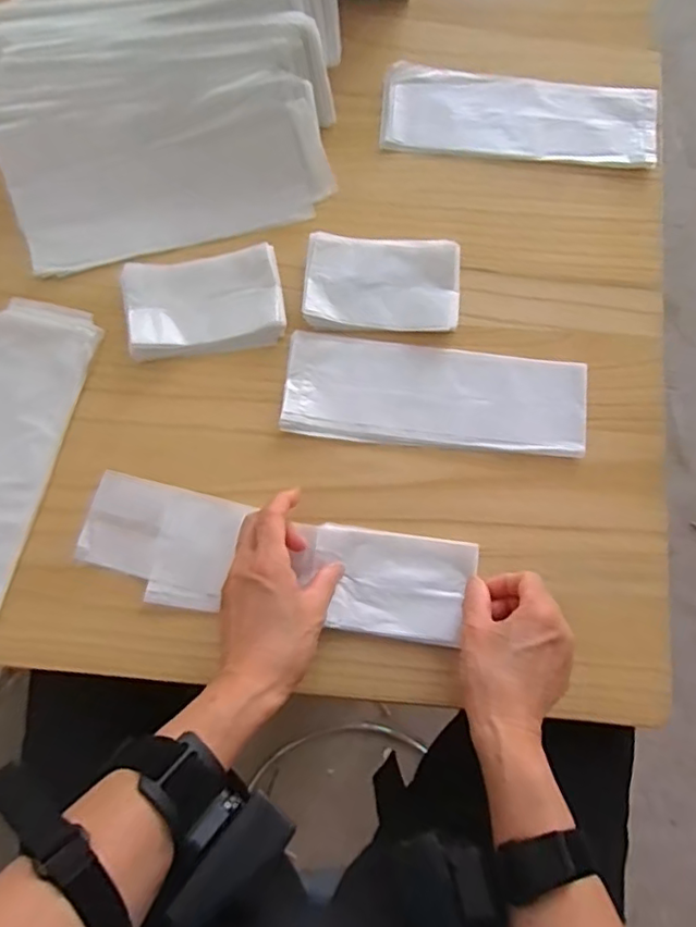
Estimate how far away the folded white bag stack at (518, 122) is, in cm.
57.3
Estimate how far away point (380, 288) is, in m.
0.51
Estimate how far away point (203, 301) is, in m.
0.51
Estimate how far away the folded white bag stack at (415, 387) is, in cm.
51.3
